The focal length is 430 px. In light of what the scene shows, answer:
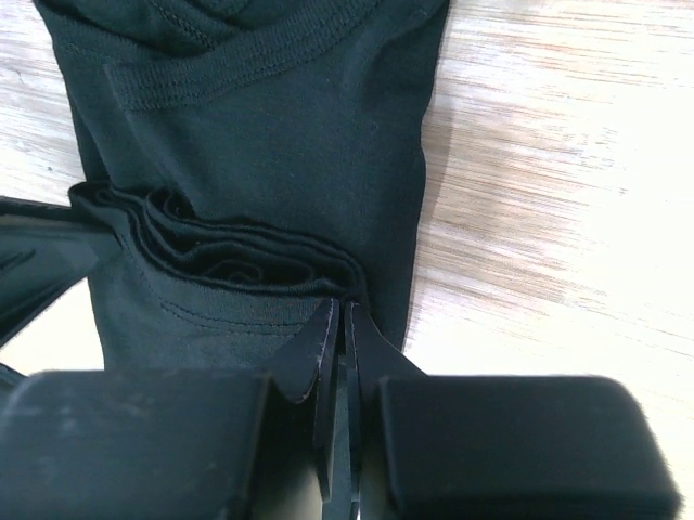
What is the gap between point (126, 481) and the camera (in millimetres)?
30

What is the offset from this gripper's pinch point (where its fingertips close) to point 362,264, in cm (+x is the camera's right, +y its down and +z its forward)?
(0.8, -1.6, 0.2)

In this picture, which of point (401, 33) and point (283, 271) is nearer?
point (401, 33)

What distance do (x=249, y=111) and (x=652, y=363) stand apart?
15.4 cm

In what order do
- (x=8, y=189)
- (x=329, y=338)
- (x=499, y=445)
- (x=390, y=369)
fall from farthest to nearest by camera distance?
1. (x=8, y=189)
2. (x=329, y=338)
3. (x=390, y=369)
4. (x=499, y=445)

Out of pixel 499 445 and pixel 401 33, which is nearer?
pixel 499 445

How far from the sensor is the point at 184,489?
1.17 inches

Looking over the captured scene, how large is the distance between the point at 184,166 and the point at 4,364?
313mm

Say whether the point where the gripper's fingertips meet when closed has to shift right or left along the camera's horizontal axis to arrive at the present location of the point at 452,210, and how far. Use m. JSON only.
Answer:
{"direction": "right", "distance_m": 0.038}

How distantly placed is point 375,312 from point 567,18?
10.8 centimetres

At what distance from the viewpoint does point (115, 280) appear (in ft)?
0.680

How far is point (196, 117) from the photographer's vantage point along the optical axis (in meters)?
0.143

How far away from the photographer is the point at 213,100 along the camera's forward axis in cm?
13.9

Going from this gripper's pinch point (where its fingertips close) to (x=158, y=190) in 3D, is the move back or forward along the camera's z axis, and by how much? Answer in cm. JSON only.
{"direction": "forward", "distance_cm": 2.6}

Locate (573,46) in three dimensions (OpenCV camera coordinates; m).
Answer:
(0.059, -0.056, 0.110)

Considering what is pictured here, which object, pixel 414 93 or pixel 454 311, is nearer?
pixel 414 93

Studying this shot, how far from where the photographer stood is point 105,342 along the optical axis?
0.232 m

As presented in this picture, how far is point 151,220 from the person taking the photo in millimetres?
171

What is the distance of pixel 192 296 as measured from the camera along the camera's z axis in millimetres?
163

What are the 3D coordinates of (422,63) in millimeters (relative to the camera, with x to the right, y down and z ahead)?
(22, -57, 124)

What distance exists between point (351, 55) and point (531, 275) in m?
0.090

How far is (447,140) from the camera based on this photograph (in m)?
0.133

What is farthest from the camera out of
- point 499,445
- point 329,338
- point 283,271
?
point 283,271

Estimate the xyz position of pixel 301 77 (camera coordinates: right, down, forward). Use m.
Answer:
(-0.014, -0.056, 0.130)

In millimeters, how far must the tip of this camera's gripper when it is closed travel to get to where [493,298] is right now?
54

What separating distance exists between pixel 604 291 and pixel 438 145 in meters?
0.070

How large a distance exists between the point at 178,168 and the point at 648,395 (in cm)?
18.0
